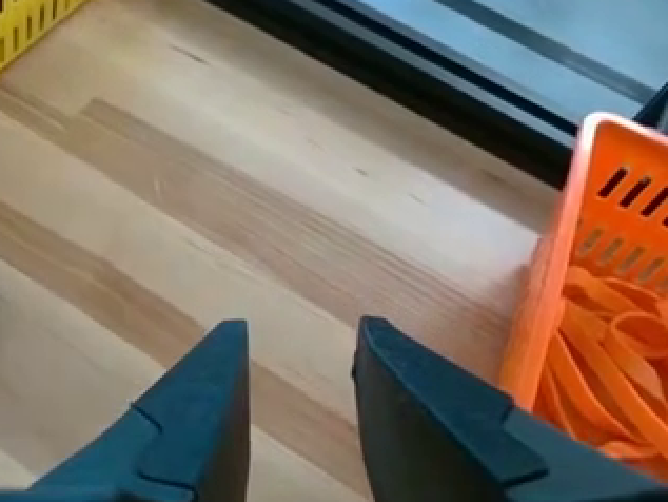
Query: i need the depth for the surface at (614, 260)
Result: 243 mm or so.
Query: i need the depth for the surface at (175, 91)
Result: 252 mm or so.
Query: i need the depth for the surface at (346, 475)
Result: 195 mm or so.
